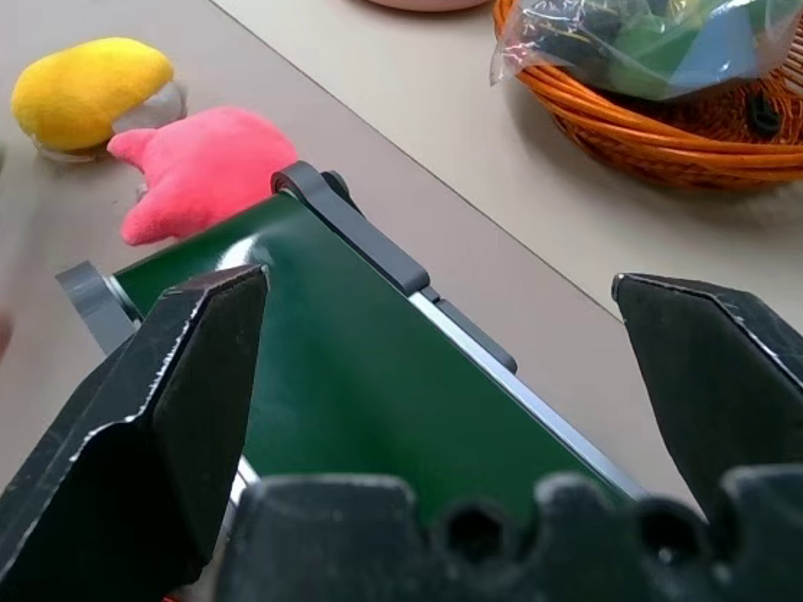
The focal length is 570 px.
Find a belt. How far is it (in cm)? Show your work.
Position in the image: (384, 387)
Edge pixels: (258, 473), (439, 298)
Size in pixels = √((439 - 258)² + (473 - 298)²) = 252 px
Physical size ≈ 9.3 cm
Distance = focal length × physical size / size in pixels = 570 × 9.3 / 252 = 21.0 cm
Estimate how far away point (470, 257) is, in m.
0.320
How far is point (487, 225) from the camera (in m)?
0.336
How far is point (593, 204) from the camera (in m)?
0.353
